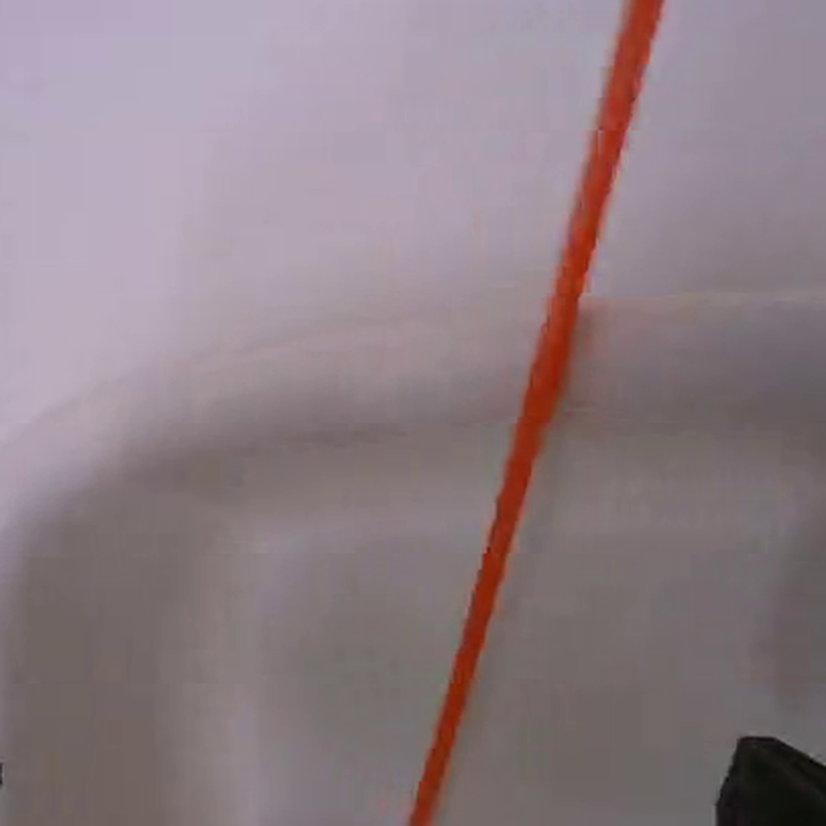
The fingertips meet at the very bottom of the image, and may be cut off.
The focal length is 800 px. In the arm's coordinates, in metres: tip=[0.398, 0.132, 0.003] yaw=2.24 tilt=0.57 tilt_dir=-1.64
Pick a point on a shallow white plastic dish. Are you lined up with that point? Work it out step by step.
Shallow white plastic dish: pixel (206, 584)
Going straight down, the gripper lands at: (462, 695)
Error right in the picture ≈ -0.049 m
Error up in the picture ≈ 0.016 m
Picture right, in the arm's axes = (cos(yaw), sin(yaw)) = (cos(2.24), sin(2.24)) = (-0.620, 0.784)
Picture up, in the arm's axes = (-sin(yaw), cos(yaw)) = (-0.784, -0.620)
Move = error right * picture right + error up * picture up = -0.049 * (-0.620, 0.784) + 0.016 * (-0.784, -0.620) = (0.018, -0.048) m
Target = tip + move = (0.398, 0.132) + (0.018, -0.048) = (0.416, 0.084) m
Length of the move = sqrt(0.018^2 + (-0.048)^2) = 0.051 m
Lined up (within 0.02 m)? 0.051 >= 0.02, so no
